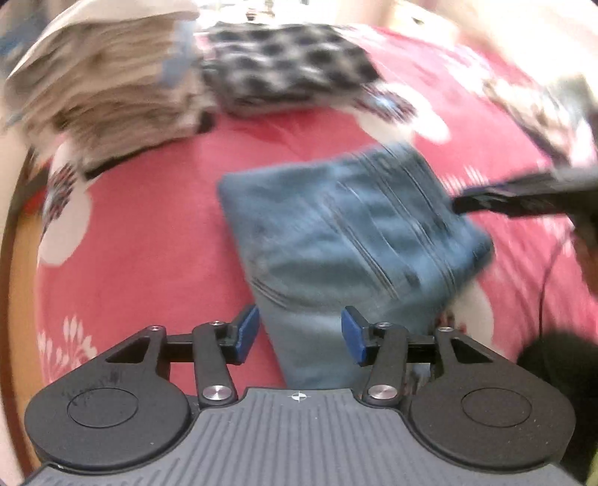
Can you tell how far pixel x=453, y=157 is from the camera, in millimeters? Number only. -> 379
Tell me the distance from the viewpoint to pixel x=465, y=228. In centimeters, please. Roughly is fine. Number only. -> 25
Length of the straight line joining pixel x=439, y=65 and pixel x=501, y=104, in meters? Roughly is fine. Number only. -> 0.22
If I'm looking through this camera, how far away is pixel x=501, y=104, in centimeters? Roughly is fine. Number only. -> 57
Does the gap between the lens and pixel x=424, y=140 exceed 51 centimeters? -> No.
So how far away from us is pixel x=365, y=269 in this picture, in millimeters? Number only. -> 221
